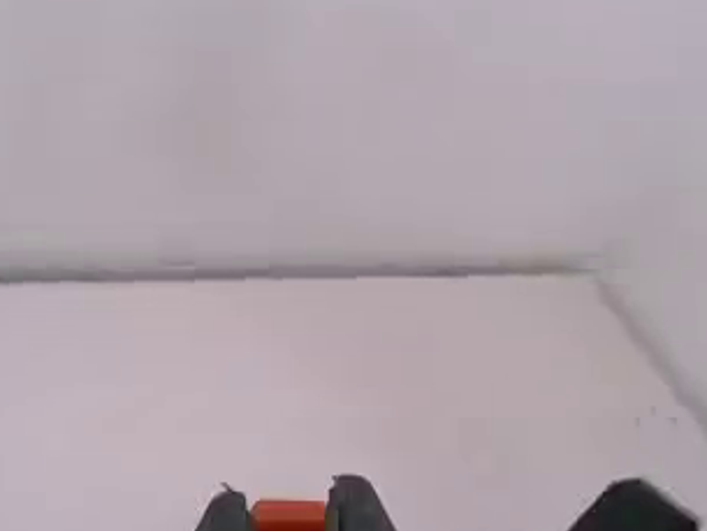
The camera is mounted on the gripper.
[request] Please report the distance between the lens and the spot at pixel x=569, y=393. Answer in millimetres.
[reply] Roughly 896mm.
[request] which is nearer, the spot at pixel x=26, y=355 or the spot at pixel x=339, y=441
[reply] The spot at pixel x=26, y=355 is closest.
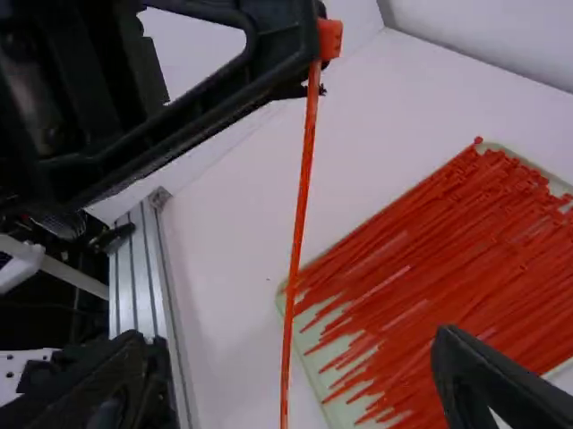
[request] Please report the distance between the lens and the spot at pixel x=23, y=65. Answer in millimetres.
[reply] Roughly 82mm.
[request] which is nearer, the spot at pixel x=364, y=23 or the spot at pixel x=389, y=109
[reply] The spot at pixel x=389, y=109 is closest.
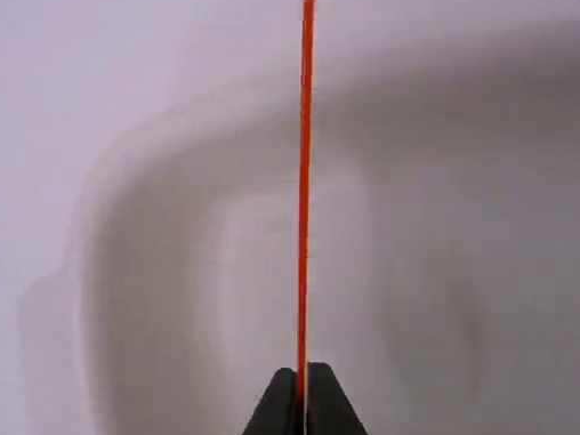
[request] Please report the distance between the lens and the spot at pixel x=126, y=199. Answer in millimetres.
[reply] Roughly 176mm.
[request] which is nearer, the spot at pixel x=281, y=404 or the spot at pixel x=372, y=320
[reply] The spot at pixel x=281, y=404 is closest.
